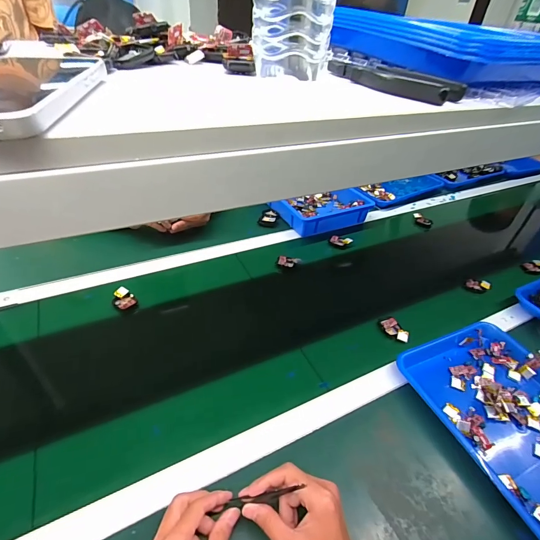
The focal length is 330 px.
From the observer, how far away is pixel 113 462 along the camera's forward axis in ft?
1.41

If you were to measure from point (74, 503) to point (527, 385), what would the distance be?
0.70m

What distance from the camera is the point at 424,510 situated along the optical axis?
1.354ft

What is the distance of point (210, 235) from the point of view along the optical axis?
2.742ft

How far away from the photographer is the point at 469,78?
323 mm

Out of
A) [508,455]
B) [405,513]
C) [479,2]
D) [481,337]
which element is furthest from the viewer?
[479,2]

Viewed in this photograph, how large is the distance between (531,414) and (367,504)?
0.31 meters

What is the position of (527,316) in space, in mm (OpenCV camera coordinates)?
(529, 96, 677)

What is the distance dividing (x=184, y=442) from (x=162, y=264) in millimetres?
422

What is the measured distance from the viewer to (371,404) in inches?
20.32

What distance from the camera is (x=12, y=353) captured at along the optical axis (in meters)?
0.71

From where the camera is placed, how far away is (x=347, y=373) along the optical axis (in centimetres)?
58.3

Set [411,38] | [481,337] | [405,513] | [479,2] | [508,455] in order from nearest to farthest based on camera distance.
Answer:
[411,38] < [405,513] < [508,455] < [481,337] < [479,2]

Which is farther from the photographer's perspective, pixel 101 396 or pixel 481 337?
pixel 101 396

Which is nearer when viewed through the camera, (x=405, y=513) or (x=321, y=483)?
(x=321, y=483)

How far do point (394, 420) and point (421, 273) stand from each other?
47.8 centimetres

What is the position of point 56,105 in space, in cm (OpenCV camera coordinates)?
(-11.4, -8.8, 17.6)

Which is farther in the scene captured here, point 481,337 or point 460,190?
point 460,190

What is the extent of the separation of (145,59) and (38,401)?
0.77 meters

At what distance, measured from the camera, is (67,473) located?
41.6cm

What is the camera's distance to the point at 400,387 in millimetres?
526

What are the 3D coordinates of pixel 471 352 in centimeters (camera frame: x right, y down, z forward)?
(36.8, 15.1, 60.0)

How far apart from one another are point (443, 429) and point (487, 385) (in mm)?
132
